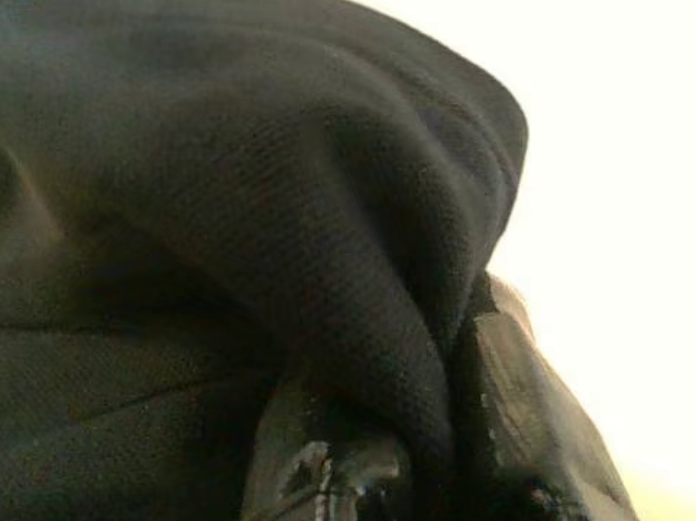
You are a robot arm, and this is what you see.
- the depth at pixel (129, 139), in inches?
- The camera is 2.5 inches from pixel (129, 139).
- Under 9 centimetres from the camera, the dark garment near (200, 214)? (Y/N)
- Y.
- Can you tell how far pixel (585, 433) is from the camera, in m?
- Maybe 0.060 metres.
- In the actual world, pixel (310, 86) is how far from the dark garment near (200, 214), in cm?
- approx 1.8 centimetres
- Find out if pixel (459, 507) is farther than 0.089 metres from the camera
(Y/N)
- N.
